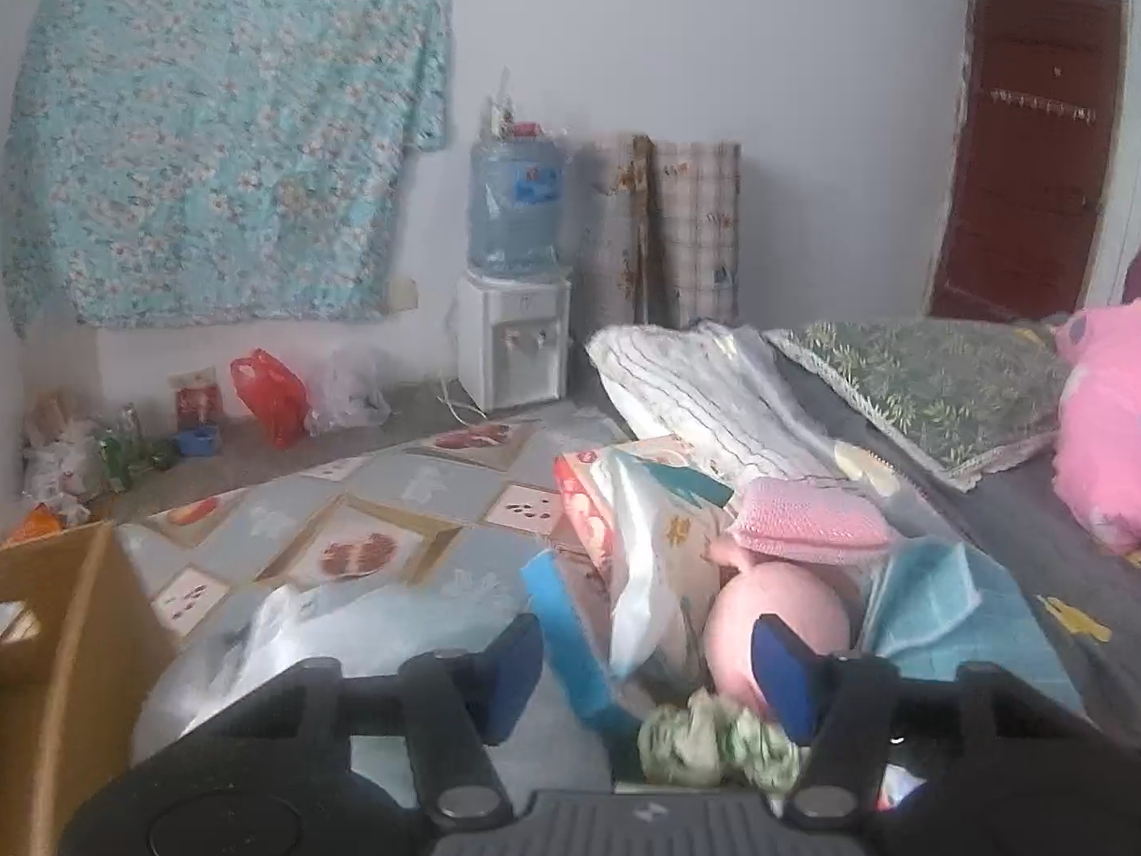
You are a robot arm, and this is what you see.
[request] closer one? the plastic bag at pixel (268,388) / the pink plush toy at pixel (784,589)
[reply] the pink plush toy
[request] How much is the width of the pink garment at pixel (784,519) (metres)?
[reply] 0.041 metres
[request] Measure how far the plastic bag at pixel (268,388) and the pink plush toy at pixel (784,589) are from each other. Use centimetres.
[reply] 156.0 centimetres
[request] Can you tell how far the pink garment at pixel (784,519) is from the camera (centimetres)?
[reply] 30.6 centimetres
